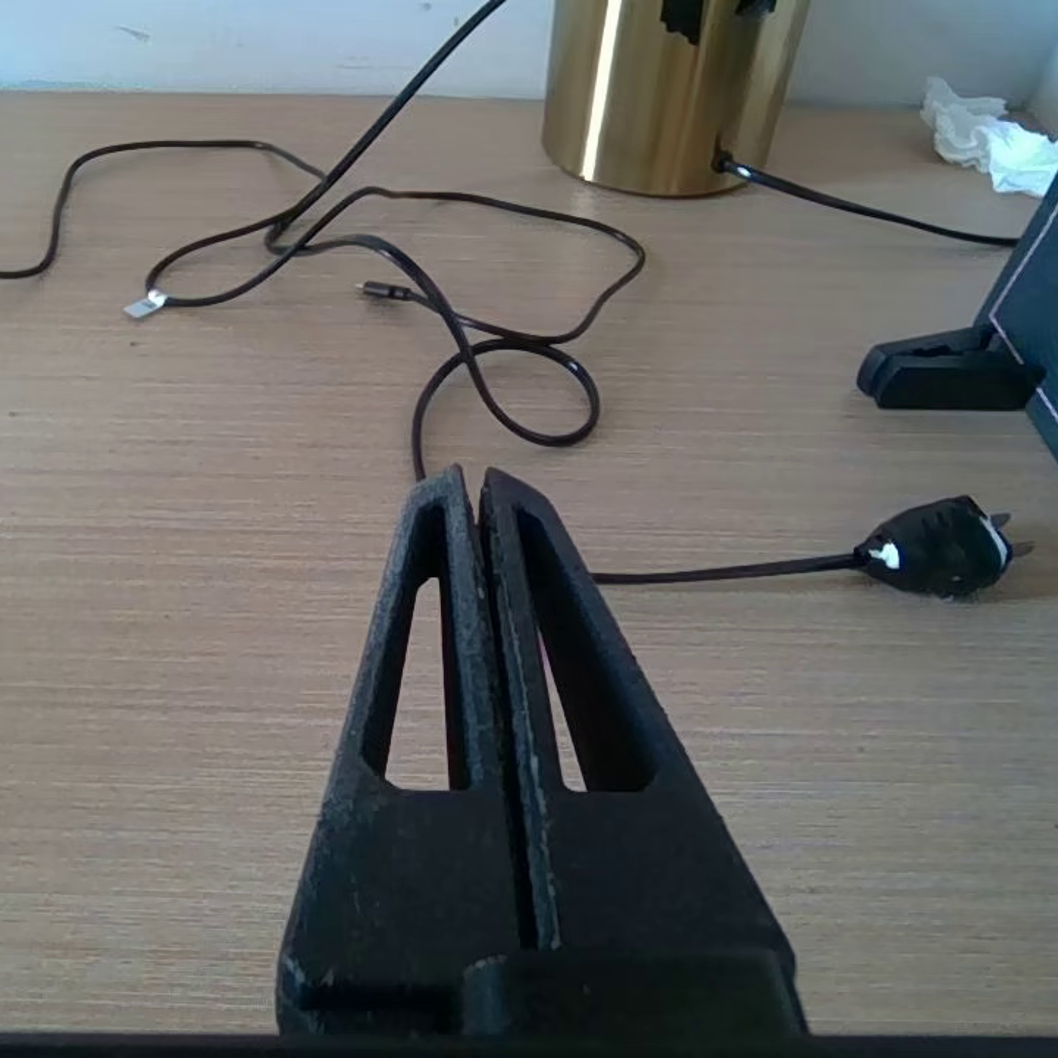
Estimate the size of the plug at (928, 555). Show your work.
True size ~ 4.4 cm
Endpoints: (871, 575), (1000, 532)
Apparent size = sqrt((1000 - 871)**2 + (575 - 532)**2) = 136 px
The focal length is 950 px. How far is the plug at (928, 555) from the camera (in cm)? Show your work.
Distance = focal length * true size / apparent size = 950 * 4.4 / 136 = 30.7 cm
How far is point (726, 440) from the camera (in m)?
0.367
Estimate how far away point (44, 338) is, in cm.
40.4
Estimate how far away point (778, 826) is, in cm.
26.0
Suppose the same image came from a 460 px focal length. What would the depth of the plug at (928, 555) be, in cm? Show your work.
Distance = focal length * true size / apparent size = 460 * 4.4 / 136 = 14.9 cm
